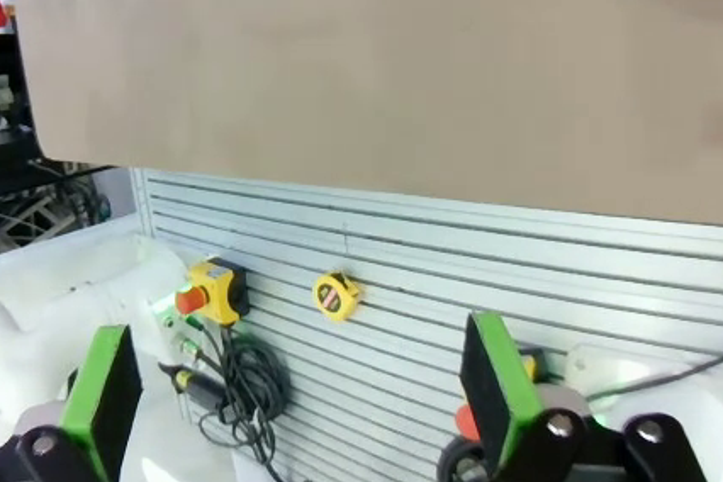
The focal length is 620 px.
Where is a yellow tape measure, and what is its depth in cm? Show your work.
Position in the image: (336, 296)
Edges: (318, 278), (352, 312)
Size in the image = √((352 - 318)² + (312 - 278)²) = 48 px
Real size ≈ 6.0 cm
Distance = focal length · real size / size in the image = 620 · 6.0 / 48 = 77.5 cm
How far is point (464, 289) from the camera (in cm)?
63.4
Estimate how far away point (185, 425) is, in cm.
122.0
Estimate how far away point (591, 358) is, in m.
0.531
